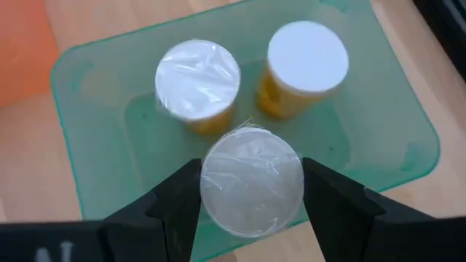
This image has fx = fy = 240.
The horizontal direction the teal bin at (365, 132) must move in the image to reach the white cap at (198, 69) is left.
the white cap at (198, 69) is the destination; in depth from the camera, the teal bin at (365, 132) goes closer
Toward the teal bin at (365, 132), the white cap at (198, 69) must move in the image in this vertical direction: down.
